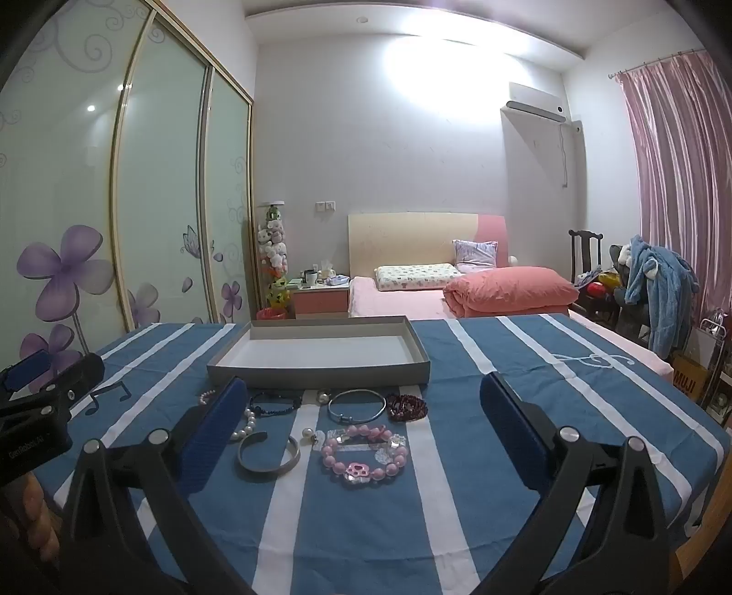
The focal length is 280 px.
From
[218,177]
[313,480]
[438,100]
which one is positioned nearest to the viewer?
[313,480]

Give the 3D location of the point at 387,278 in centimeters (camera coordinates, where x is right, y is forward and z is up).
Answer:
(16.6, 206.5, 14.7)

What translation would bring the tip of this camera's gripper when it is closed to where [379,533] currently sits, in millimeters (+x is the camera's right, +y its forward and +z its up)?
(10, 32, -145)

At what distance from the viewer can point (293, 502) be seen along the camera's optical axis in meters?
0.191

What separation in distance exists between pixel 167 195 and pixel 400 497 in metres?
1.609

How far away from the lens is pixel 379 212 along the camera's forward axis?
2381 mm

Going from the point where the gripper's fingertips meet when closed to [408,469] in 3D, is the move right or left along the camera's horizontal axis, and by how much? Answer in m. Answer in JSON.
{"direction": "right", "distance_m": 0.041}

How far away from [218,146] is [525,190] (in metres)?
2.765

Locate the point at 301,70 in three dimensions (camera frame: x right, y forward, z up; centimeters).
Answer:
(-61.6, 201.2, 221.6)

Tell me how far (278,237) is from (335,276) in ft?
1.909

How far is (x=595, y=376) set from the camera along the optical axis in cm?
32.2

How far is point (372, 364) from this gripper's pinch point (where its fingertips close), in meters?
0.318

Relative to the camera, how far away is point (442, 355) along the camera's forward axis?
17.96 inches

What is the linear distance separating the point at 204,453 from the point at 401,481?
0.207 meters

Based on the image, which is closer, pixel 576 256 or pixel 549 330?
pixel 549 330

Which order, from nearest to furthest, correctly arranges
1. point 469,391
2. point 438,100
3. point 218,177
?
point 469,391
point 218,177
point 438,100

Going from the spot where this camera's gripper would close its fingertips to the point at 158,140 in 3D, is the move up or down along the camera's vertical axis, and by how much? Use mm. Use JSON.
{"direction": "up", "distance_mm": 842}

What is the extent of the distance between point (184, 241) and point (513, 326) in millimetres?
1629

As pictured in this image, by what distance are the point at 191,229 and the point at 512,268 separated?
1.911 m

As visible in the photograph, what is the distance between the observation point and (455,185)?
7.656ft

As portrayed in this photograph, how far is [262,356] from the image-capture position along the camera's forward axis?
0.469 meters

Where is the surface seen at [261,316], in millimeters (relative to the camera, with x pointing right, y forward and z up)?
(-825, 2155, -148)

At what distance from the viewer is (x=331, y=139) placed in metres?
2.213

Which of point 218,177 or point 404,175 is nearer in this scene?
point 218,177

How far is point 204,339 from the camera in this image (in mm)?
544

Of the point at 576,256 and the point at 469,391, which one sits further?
the point at 576,256

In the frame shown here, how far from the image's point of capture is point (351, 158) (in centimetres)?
226.2
